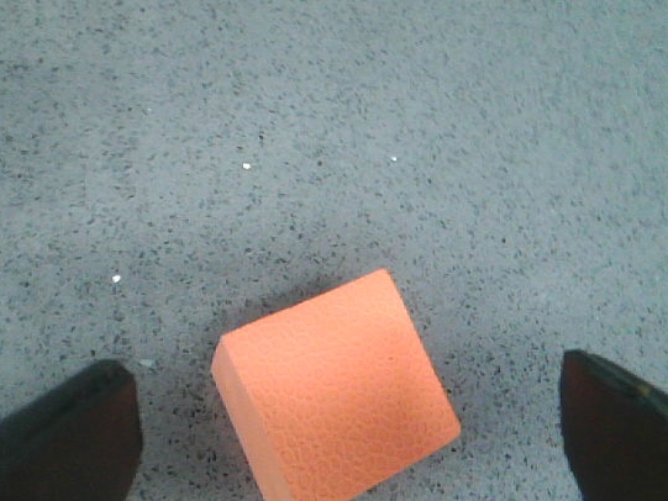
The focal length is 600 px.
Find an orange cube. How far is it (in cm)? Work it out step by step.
Location: (331, 390)
Edge pixels: (295, 306), (372, 486)
Apparent size = √((372 − 295)² + (486 − 306)²) = 196 px
True size ≈ 5.8 cm
Depth = focal length × true size / apparent size = 600 × 5.8 / 196 = 17.8 cm
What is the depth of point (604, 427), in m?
0.089
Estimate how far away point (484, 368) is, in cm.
26.6
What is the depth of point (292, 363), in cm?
18.4
